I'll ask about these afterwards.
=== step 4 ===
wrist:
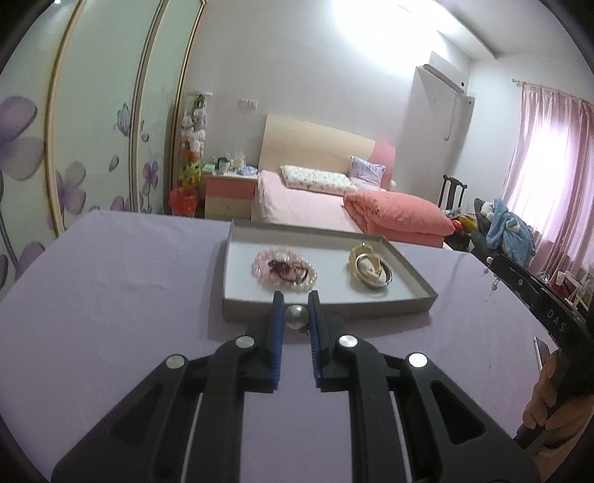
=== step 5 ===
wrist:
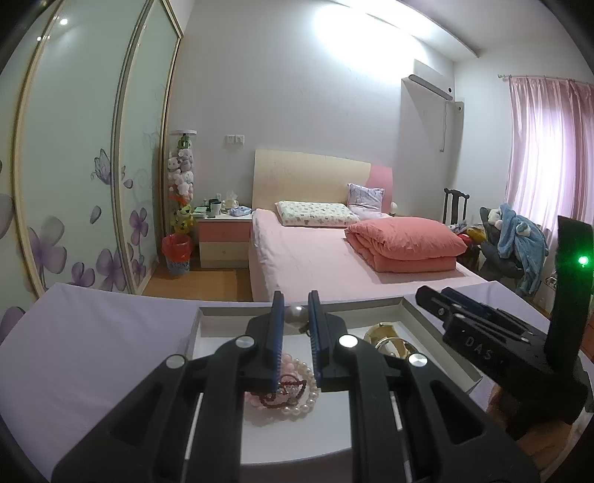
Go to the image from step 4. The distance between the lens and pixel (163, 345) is 0.2 m.
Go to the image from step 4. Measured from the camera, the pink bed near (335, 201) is 1.8 m away.
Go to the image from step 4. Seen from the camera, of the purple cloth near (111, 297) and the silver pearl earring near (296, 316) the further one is the purple cloth.
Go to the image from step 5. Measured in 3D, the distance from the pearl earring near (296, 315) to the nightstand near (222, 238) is 1.8 m.
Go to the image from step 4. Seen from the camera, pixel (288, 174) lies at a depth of 1.9 m.
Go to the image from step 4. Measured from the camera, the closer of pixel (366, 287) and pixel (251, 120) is pixel (366, 287).
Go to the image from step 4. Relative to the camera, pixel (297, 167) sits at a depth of 2.0 m.
